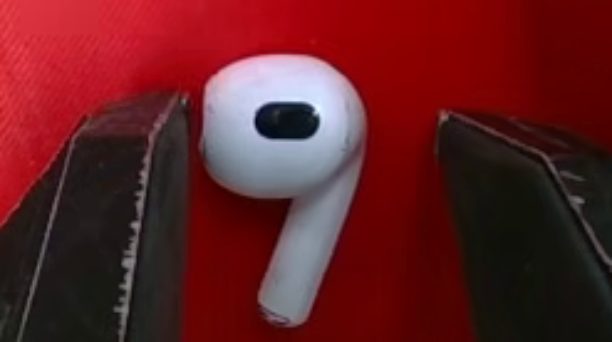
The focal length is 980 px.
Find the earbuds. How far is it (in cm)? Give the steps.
Pixel: (288, 144)
Opposite edges: (226, 190), (355, 190)
Span in pixels = 355 - 226 = 129 px
Physical span ≈ 1.4 cm
Distance from the camera = focal length × physical span / span in pixels = 980 × 1.4 / 129 = 10.6 cm
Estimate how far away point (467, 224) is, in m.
0.095
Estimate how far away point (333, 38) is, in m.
0.108
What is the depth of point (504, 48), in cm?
11.1
